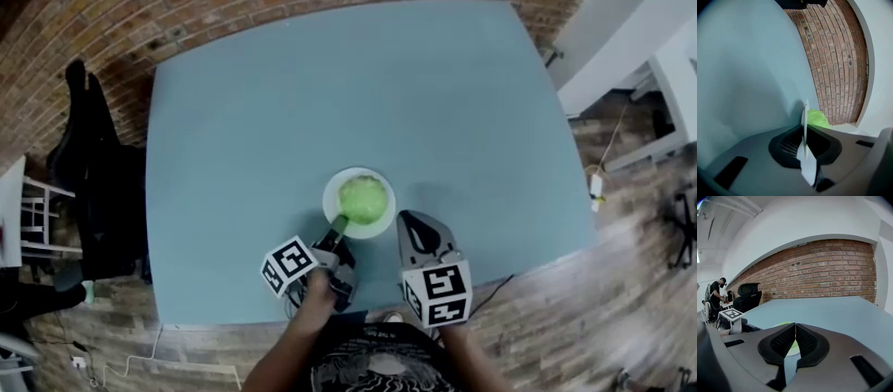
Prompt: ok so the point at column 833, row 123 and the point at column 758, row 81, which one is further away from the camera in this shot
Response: The point at column 833, row 123

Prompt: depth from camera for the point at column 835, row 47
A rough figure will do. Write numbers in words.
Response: Thirty-five centimetres

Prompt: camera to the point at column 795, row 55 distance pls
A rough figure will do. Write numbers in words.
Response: Twenty-one centimetres

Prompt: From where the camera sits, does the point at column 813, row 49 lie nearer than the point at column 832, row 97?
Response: Yes

